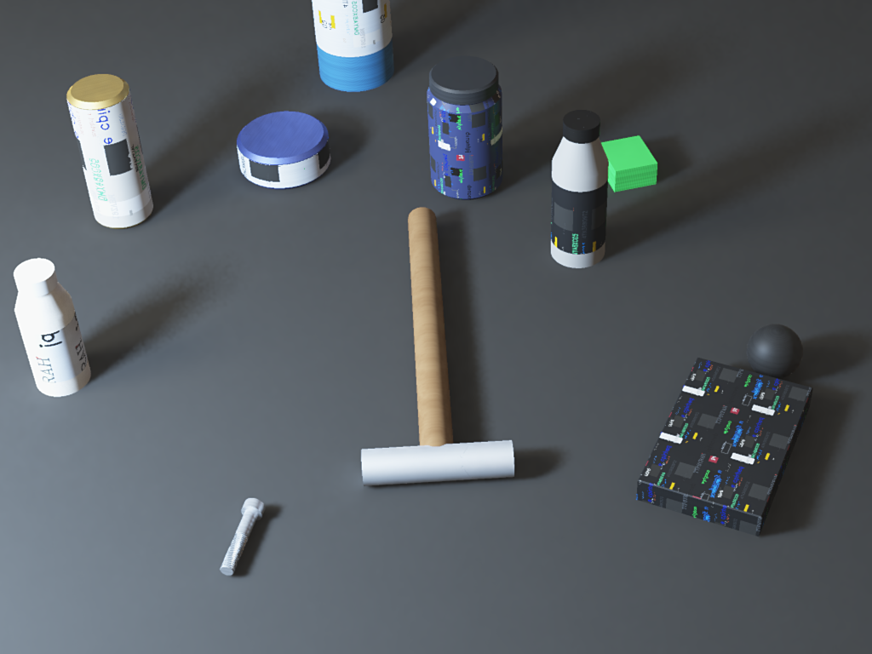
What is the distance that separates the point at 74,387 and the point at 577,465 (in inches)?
15.83

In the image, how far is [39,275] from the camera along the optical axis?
1.131 meters

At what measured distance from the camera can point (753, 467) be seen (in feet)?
3.532

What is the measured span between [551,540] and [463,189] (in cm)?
40.2

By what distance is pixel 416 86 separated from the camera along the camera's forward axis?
151.2 centimetres

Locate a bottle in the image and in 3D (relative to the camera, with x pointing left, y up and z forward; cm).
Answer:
(579, 192), at (-11.8, 11.0, 123.4)

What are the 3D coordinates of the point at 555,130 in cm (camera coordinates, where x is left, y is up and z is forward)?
(-11.5, 18.8, 144.4)

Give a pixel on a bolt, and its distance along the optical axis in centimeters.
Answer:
(242, 534), 106.1 centimeters

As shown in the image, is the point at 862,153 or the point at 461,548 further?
the point at 862,153

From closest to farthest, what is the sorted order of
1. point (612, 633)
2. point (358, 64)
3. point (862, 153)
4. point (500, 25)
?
point (612, 633)
point (862, 153)
point (358, 64)
point (500, 25)

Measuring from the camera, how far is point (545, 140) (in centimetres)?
143.3

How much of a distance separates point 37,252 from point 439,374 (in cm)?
40.8

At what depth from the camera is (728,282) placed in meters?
1.265

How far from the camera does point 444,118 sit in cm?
130.7

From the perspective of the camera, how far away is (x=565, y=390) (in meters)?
1.174

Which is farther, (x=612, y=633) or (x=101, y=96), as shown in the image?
(x=101, y=96)

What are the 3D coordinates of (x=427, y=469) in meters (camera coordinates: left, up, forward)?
(0.006, -0.103, 1.090)

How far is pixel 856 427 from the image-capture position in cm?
113.2

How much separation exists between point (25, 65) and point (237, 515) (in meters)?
0.695
